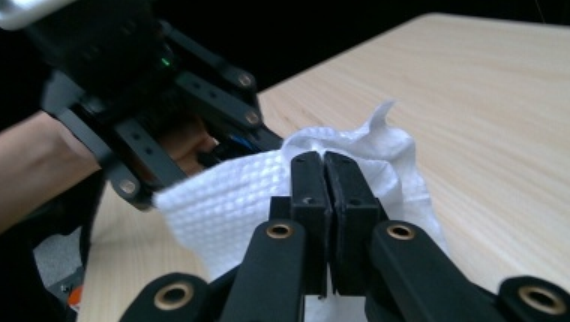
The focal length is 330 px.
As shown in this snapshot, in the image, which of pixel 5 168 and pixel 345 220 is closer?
pixel 345 220

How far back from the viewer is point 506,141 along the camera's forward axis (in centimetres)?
27.3

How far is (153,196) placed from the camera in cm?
14.3

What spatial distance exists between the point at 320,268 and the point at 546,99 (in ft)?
1.089

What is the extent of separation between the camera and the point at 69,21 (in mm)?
122

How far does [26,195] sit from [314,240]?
274 millimetres

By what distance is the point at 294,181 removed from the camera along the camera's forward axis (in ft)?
0.281

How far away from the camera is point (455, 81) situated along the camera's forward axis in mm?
368

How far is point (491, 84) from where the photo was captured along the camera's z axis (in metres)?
0.342

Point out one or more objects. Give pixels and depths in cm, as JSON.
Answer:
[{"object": "wipe", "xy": [225, 199], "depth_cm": 10.7}]

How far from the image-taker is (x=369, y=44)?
542 mm

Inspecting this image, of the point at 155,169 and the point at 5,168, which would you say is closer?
the point at 155,169

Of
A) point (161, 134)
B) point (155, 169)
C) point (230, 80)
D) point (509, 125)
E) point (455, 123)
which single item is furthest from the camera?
point (455, 123)

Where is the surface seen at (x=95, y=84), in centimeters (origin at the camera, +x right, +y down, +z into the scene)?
(-8.5, -3.4, 14.6)

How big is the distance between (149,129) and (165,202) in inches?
2.83

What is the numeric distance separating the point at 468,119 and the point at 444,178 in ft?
0.284

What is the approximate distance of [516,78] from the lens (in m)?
0.335

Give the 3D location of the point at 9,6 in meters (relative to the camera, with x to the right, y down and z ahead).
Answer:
(-0.092, -0.052, 0.108)
